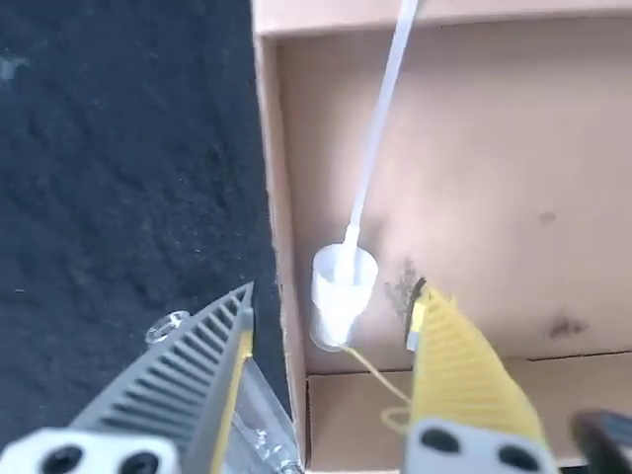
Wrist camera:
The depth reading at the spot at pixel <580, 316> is 0.195 m.
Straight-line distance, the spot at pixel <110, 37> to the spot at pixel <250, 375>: 0.148 m.
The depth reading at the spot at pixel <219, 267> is 0.187 m.
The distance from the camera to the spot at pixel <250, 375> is 0.206 m.
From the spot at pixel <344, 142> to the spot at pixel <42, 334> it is 0.157 m.
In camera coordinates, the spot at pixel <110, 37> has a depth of 0.152 m.
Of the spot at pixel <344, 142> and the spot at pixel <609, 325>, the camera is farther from the spot at pixel <609, 325>.
